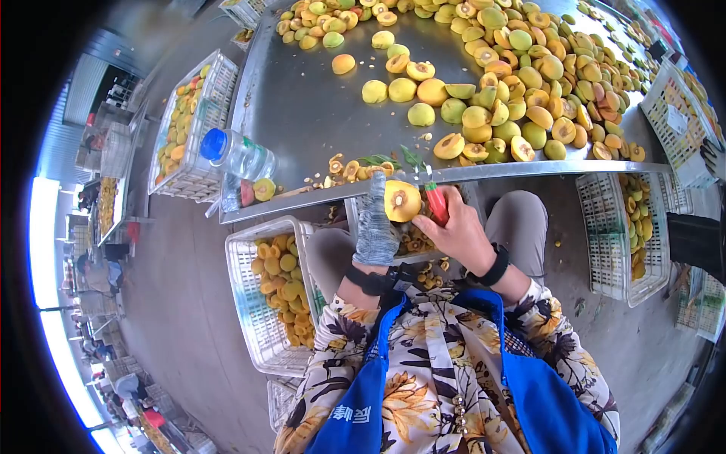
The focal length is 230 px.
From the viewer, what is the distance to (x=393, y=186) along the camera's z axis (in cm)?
33.7

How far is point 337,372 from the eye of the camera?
0.886 ft

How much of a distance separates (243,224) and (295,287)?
1.695 feet

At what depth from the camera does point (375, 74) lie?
50.3 cm

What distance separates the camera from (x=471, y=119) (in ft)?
1.303

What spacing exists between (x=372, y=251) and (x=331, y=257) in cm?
13.9

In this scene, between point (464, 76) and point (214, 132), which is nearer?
point (214, 132)

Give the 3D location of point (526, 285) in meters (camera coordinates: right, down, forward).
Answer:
(0.199, 0.071, 0.277)

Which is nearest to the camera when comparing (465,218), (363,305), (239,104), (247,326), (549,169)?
(465,218)

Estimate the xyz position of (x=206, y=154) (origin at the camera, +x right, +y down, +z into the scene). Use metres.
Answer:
(-0.348, -0.156, 0.333)

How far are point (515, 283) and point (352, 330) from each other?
244 mm

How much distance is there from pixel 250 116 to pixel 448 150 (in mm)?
599

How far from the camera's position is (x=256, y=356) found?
686mm

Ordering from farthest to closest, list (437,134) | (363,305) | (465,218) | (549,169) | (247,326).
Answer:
1. (247,326)
2. (437,134)
3. (549,169)
4. (363,305)
5. (465,218)

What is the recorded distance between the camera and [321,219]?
0.902 metres

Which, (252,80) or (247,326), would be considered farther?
(247,326)

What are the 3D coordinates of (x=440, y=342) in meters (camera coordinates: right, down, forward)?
(0.069, 0.136, 0.265)

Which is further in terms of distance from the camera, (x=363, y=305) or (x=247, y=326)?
(x=247, y=326)

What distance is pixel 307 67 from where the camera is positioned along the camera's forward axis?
0.537m

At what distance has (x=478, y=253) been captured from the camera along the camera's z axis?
0.282m

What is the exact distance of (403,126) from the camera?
0.474 meters

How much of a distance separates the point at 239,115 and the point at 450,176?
0.648 meters

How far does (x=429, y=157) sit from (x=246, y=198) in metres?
0.440
